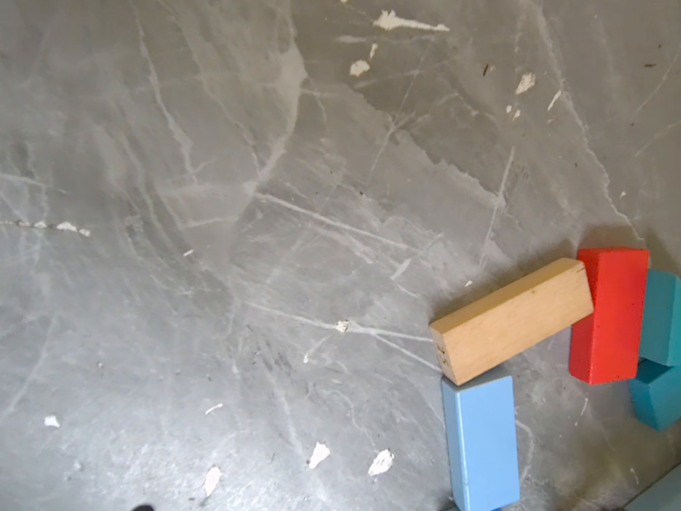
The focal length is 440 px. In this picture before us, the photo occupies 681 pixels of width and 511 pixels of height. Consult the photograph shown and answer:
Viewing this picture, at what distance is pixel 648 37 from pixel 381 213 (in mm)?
152

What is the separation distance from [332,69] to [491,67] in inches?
2.71

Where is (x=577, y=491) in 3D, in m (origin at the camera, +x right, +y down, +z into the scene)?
(0.129, 0.120, 0.226)

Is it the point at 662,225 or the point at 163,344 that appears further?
the point at 662,225

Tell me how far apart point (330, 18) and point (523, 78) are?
8.6 cm

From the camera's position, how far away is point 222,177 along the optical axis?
16.5 centimetres

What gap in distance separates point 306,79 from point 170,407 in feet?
0.411

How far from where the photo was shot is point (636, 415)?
230mm

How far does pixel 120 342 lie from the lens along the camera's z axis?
0.163 metres

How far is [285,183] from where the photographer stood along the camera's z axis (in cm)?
17.1

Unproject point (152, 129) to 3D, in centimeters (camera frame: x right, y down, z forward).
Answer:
(-6.3, -3.9, 15.8)

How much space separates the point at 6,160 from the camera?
0.490 ft

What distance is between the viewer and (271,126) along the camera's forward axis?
168 mm

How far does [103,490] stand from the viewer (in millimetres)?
166

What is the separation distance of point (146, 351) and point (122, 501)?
5.6 cm

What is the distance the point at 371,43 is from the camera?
174 millimetres

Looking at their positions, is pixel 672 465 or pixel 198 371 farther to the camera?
pixel 672 465

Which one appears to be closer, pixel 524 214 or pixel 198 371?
pixel 198 371

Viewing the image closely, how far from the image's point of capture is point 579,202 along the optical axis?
206 millimetres

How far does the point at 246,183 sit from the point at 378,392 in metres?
0.098

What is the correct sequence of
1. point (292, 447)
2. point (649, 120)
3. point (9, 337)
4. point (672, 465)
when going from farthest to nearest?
point (672, 465) > point (649, 120) > point (292, 447) > point (9, 337)

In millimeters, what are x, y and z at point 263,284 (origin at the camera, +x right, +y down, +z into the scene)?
(-29, 11, 173)

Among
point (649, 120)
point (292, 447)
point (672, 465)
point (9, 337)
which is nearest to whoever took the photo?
point (9, 337)
